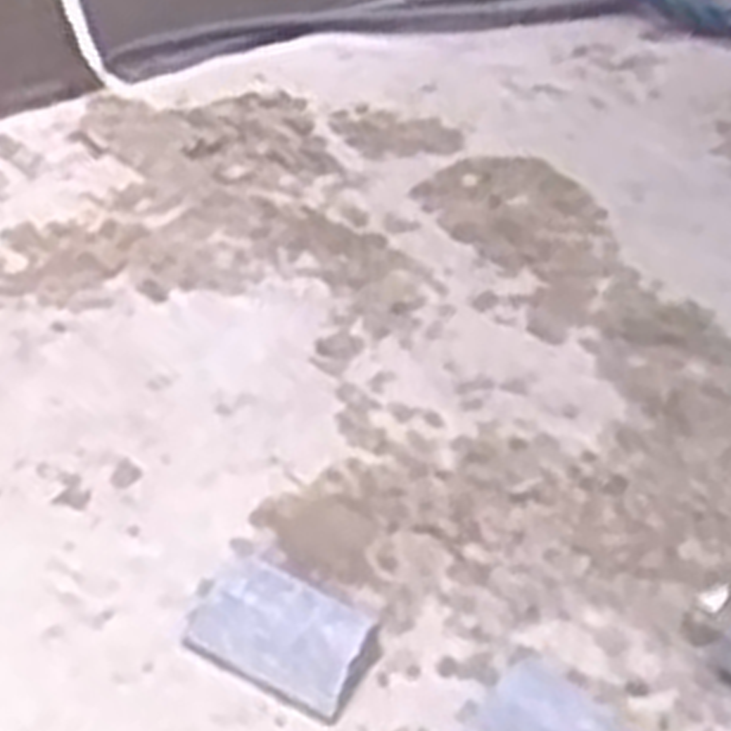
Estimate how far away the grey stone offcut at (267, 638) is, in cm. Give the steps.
Endpoints: (202, 587), (360, 675)
Actual size ≈ 8.0 cm
Size in pixels = √((360 − 202)² + (675 − 587)²) = 181 px
Focal length ≈ 1870 px
Depth = focal length × actual size / size in pixels = 1870 × 8.0 / 181 = 82.7 cm
